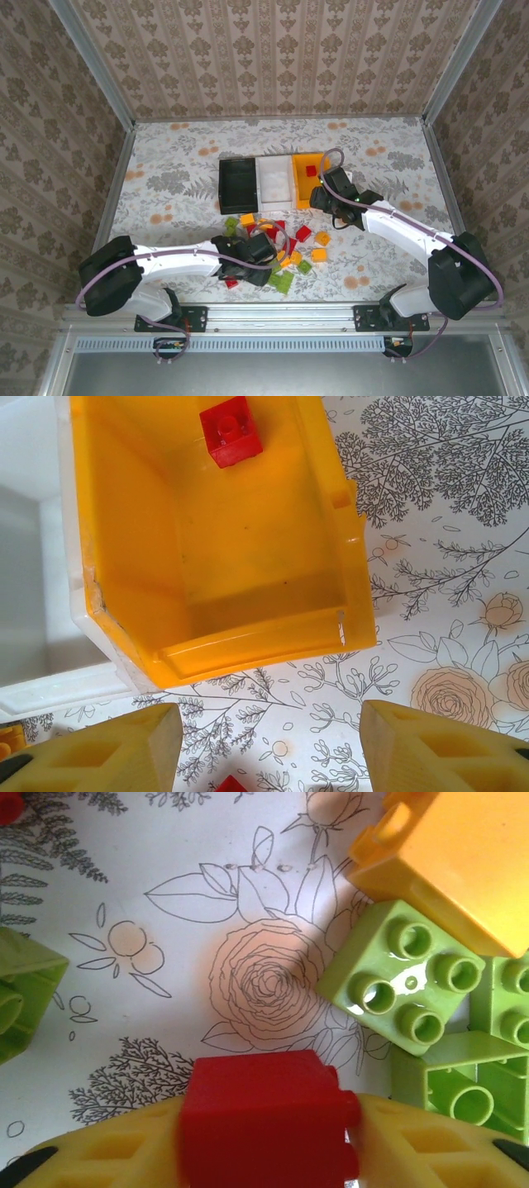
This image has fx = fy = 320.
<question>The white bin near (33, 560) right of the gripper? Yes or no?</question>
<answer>No.</answer>
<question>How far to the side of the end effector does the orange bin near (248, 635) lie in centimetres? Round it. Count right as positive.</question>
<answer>-1</answer>
